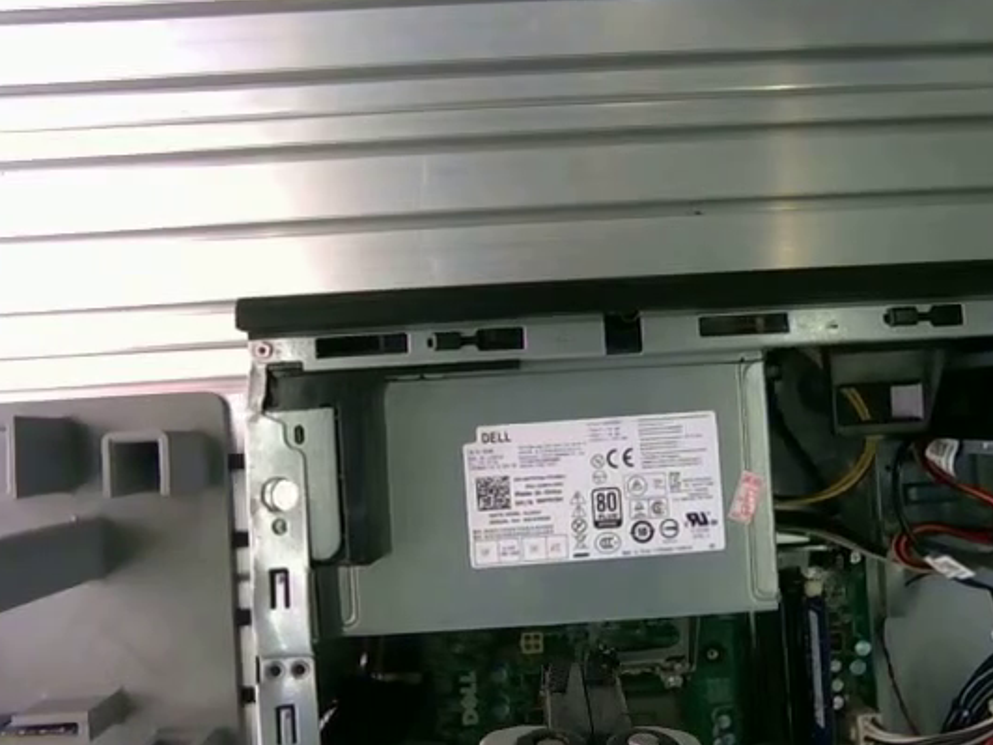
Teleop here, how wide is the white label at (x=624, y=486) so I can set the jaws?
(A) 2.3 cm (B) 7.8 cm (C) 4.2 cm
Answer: (C)
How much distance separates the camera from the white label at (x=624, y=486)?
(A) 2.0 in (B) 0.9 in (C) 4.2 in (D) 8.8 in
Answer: (D)
